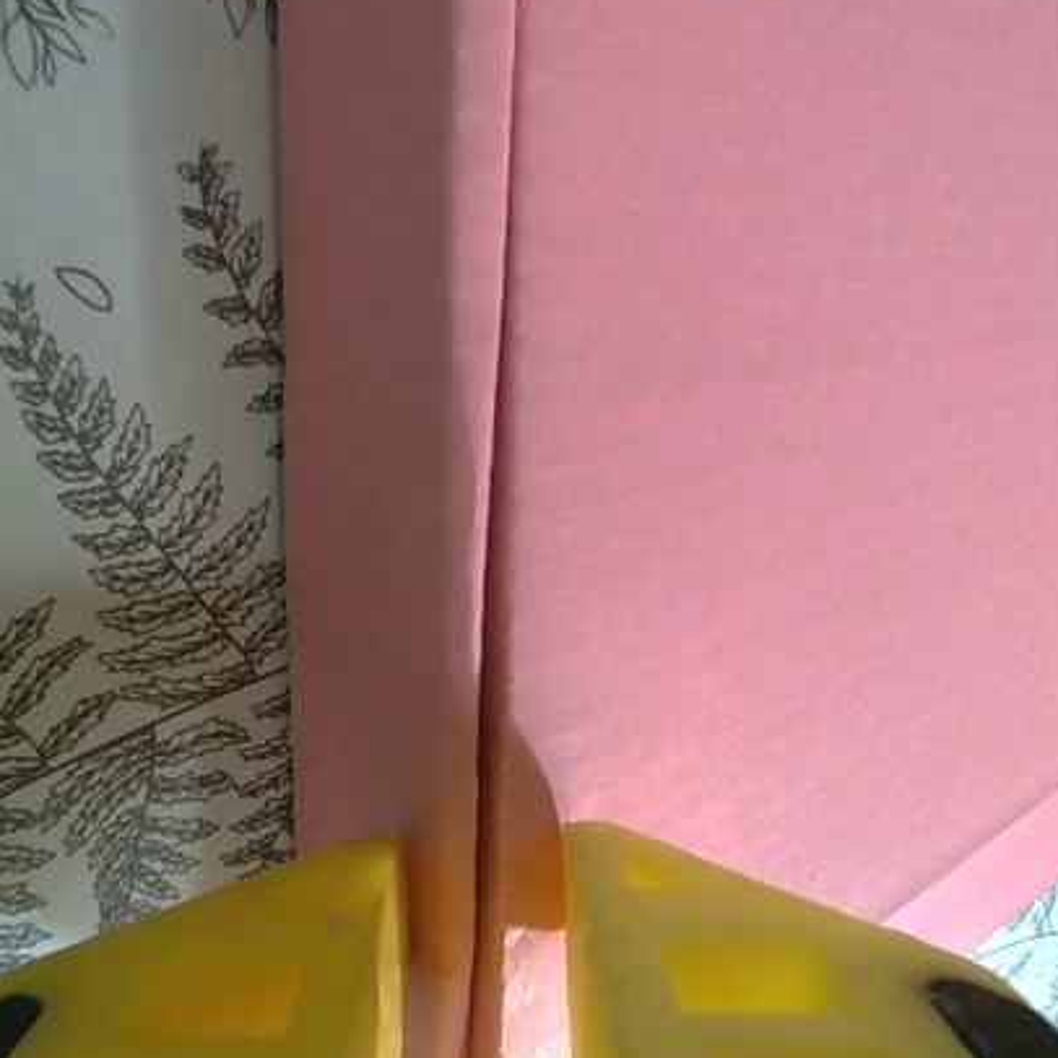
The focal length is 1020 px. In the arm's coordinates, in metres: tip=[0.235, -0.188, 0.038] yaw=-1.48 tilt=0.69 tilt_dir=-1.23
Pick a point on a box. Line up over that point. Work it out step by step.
Box: pixel (843, 401)
Where the gripper would land: (480, 879)
Gap right in the picture ≈ 0.047 m
Gap up in the picture ≈ 0.039 m
Picture right, in the arm's axes = (cos(yaw), sin(yaw)) = (cos(-1.48), sin(-1.48)) = (0.091, -0.996)
Picture up, in the arm's axes = (-sin(yaw), cos(yaw)) = (0.996, 0.091)
Move = gap right * picture right + gap up * picture up = 0.047 * (0.091, -0.996) + 0.039 * (0.996, 0.091) = (0.043, -0.043) m
New position = tip + move = (0.235, -0.188) + (0.043, -0.043) = (0.278, -0.231) m
Distance to move = sqrt(0.043^2 + (-0.043)^2) = 0.061 m
Lined up already (within 0.02 m)? 0.061 >= 0.02, so no
